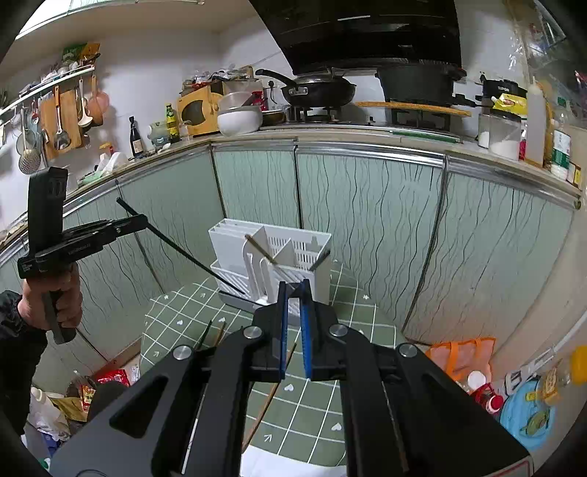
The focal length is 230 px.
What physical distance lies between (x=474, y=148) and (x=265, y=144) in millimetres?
654

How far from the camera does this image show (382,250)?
65.3 cm

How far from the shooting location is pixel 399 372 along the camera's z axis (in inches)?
2.33

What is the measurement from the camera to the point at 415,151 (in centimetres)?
46.4

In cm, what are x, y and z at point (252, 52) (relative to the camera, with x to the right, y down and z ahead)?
(-26.1, -123.7, 114.1)

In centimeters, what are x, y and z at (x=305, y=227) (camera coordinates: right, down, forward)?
(5.2, -2.6, 80.8)

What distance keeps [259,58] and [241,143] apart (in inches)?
35.16

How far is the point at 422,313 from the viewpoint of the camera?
638 mm

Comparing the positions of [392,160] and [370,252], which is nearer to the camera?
[392,160]

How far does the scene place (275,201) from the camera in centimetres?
83.2

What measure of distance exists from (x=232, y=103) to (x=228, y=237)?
648 mm

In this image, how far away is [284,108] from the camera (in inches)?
39.91

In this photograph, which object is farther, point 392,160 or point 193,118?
point 193,118

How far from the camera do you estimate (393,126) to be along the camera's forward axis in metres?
0.628

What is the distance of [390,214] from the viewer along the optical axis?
1.925ft

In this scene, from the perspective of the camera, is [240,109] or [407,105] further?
[240,109]

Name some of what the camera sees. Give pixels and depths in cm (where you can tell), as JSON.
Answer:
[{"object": "white slotted plastic rack", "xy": [234, 241], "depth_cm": 41.8}, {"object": "thin black chopstick", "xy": [181, 251]}]

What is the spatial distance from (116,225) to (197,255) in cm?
85.7
